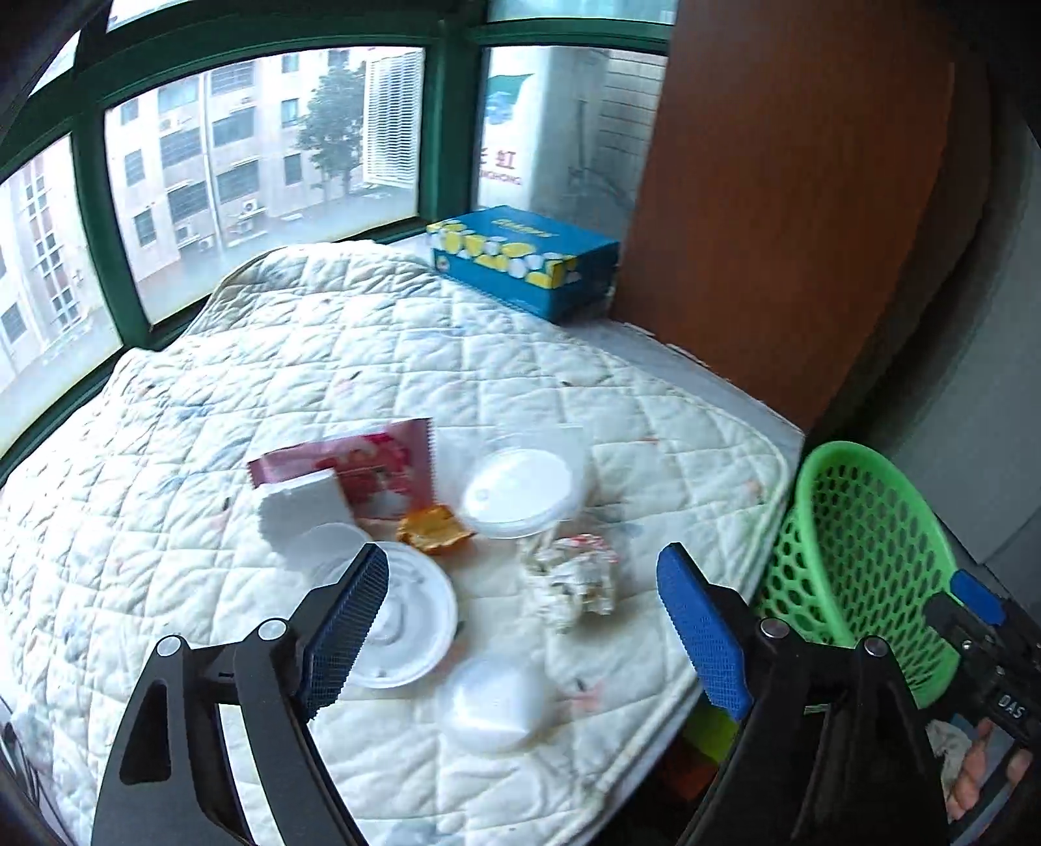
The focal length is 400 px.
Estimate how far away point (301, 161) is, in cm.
46.4
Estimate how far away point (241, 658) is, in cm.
5.6
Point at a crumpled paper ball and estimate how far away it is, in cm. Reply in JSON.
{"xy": [573, 580], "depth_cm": 21.0}
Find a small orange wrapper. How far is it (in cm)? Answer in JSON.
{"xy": [434, 529], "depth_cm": 24.9}
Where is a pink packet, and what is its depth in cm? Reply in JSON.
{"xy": [371, 466], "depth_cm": 25.0}
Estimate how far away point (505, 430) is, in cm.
34.6
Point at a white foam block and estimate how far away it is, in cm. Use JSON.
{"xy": [306, 505], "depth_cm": 22.3}
